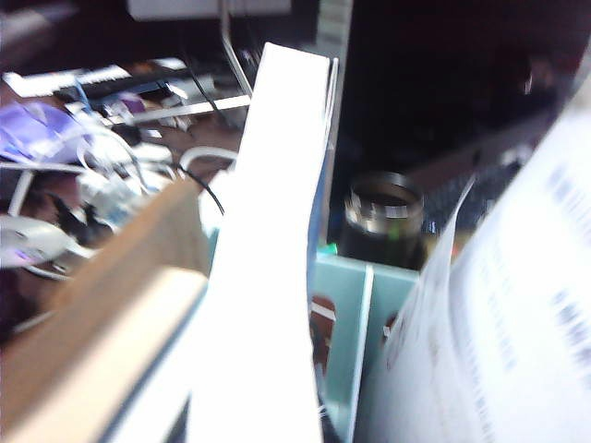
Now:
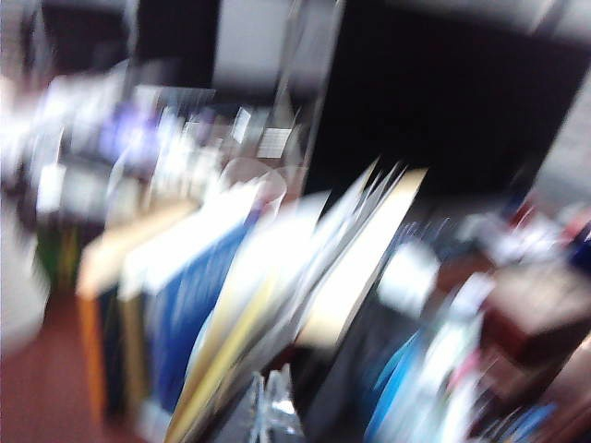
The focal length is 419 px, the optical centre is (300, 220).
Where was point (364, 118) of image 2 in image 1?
[406, 16]
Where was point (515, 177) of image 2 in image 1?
[557, 81]
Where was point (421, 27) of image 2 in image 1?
out of view
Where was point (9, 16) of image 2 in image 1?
out of view
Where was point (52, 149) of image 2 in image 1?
out of view
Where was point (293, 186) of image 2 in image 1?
hidden
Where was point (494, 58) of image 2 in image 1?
out of view
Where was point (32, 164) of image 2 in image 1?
out of view
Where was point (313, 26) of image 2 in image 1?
out of view
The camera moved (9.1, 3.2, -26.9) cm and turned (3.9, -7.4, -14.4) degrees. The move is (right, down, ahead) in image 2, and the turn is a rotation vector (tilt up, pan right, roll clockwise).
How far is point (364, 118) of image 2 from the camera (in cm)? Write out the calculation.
Same point in image 1: (406, 16)
Lens distortion: small
Without the rotation = (406, 16) rotated by (-3.9, 7.4, 14.4) degrees = (507, 81)
Disparity in x = 507 - 364 = 143 px
Pixels from centre = 507 - 300 = 207 px
Depth = (focal length * move right - pixels from centre * move ahead) / disparity = (419 * 9.1 - 207 * (-26.9)) / 143 = (3812.9 - (-5568.3)) / 143 = 9381.2 / 143 = 65.6 cm
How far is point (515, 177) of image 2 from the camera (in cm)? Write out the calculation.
Same point in image 1: (557, 81)
Lens distortion: small
Without the rotation = (557, 81) rotated by (-3.9, 7.4, 14.4) degrees = (659, 180)
Disparity in x = 659 - 515 = 144 px
Pixels from centre = 659 - 300 = 359 px
Depth = (focal length * move right - pixels from centre * move ahead) / disparity = (419 * 9.1 - 359 * (-26.9)) / 144 = (3812.9 - (-9657.1)) / 144 = 13470 / 144 = 93.5 cm
